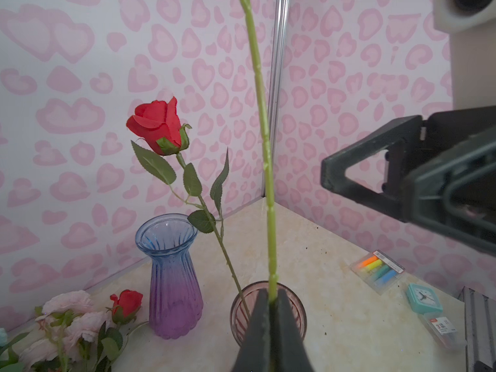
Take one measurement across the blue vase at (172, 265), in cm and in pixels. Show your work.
Real span ≈ 23.1 cm
Endpoints: (163, 214), (184, 335)
Span in the image = √((184 - 163)² + (335 - 214)²) = 123 px
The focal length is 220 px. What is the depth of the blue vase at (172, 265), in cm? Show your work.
Distance from the camera = focal length · real span / span in the image = 220 · 23.1 / 123 = 41.3 cm
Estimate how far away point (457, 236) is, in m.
0.079
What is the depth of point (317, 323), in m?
0.494
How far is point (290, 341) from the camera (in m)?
0.065
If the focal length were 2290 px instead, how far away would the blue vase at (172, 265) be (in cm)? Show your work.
Distance from the camera = focal length · real span / span in the image = 2290 · 23.1 / 123 = 430.1 cm
